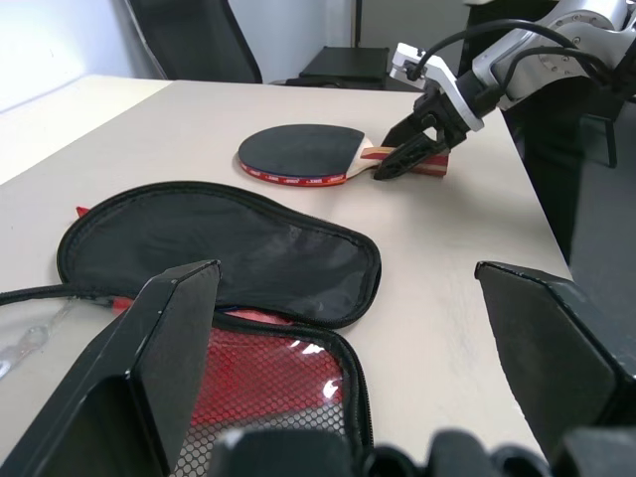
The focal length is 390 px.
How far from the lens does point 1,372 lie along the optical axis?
0.241 metres

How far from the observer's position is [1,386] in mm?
234

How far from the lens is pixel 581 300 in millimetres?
70

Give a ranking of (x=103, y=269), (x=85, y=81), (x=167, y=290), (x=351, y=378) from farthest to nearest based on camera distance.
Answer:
(x=85, y=81), (x=103, y=269), (x=351, y=378), (x=167, y=290)

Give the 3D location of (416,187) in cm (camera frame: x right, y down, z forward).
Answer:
(10.9, -5.9, 43.1)

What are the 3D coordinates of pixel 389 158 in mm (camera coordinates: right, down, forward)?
(77, -89, 422)

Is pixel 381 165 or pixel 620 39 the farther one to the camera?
pixel 381 165

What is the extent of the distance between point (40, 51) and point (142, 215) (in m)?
0.635

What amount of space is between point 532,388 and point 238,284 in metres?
0.236

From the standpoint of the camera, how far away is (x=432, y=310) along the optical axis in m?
0.283

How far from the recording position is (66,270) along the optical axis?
0.302m

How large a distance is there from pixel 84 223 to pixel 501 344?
14.20 inches

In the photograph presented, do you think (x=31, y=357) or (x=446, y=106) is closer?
(x=31, y=357)

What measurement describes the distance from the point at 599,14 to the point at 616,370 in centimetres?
33.2

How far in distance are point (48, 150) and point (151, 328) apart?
59.4 cm

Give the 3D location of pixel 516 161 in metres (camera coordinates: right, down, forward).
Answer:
(0.241, -0.096, 0.470)

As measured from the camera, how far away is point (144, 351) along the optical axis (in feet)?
0.197

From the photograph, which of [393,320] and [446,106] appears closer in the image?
[393,320]

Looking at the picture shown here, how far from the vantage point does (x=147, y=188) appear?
0.383m

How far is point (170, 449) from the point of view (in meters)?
0.068

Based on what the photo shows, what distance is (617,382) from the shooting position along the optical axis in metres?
0.057

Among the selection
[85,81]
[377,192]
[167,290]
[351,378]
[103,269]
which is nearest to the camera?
[167,290]
